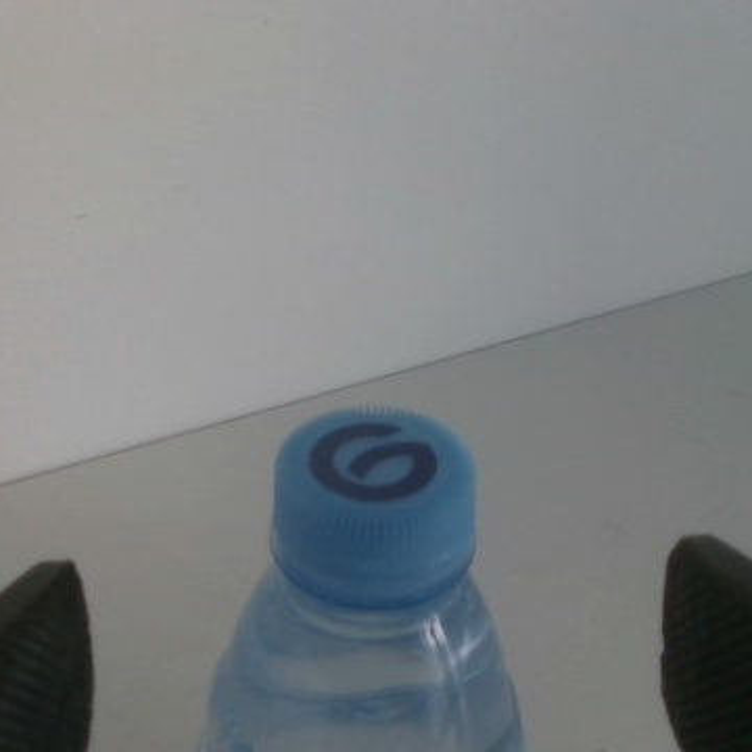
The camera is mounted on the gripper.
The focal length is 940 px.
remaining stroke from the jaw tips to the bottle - 19.5 cm
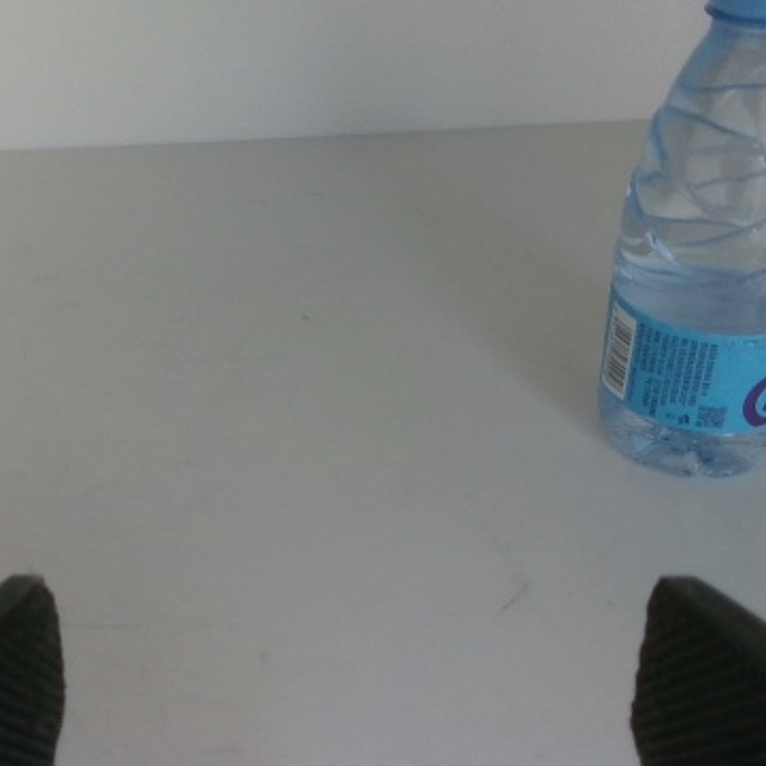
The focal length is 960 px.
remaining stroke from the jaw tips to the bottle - 18.0 cm
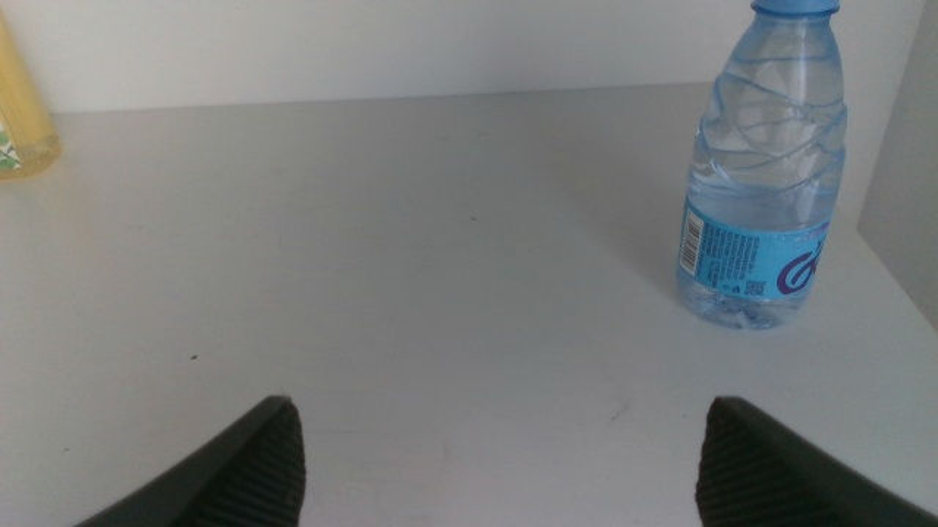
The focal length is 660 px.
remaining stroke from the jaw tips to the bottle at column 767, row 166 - 17.9 cm
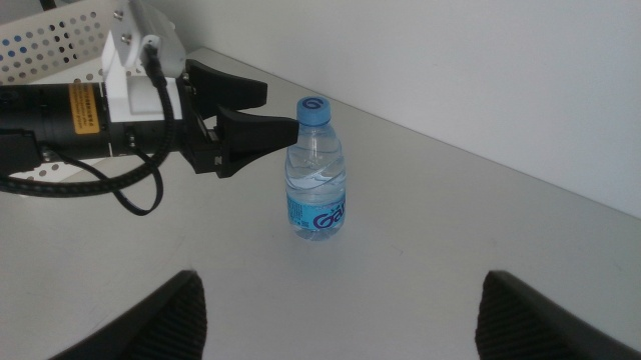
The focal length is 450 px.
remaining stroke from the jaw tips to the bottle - 31.3 cm
